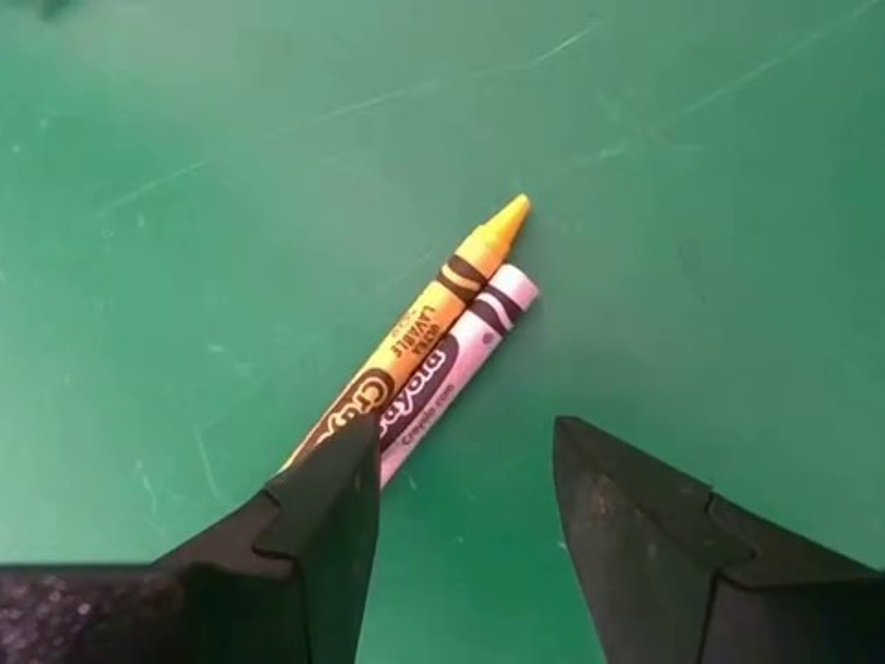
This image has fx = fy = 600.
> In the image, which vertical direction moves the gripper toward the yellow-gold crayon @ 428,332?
Up.
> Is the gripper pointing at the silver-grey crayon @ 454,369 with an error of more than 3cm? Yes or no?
No.
